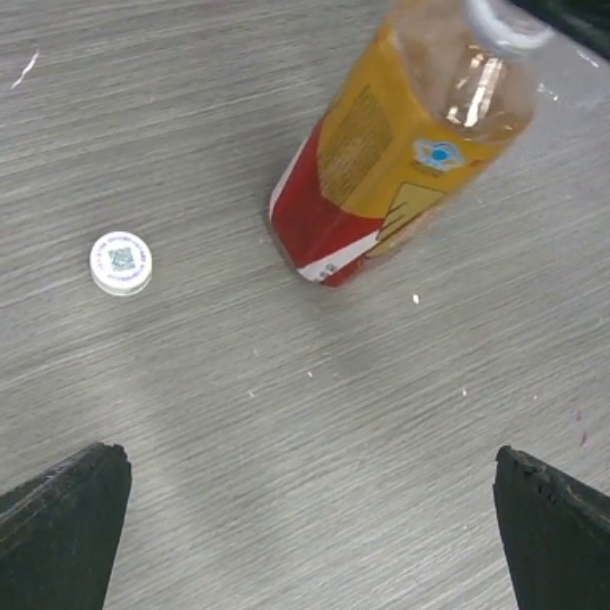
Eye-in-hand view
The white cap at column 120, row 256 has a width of 2.9 cm.
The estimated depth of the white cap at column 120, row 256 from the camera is 30.6 cm.
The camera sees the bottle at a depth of 21.0 cm.
